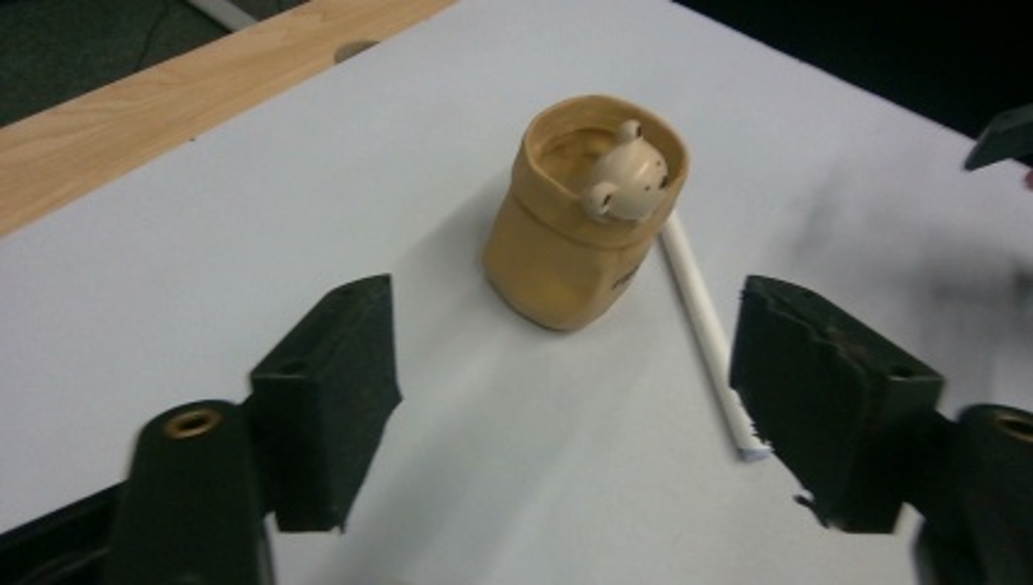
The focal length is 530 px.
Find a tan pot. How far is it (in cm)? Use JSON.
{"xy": [561, 257], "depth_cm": 21.8}
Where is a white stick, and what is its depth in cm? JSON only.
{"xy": [707, 330], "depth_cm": 25.8}
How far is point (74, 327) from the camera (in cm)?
21.5
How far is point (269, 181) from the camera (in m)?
0.278
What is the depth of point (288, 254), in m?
0.254
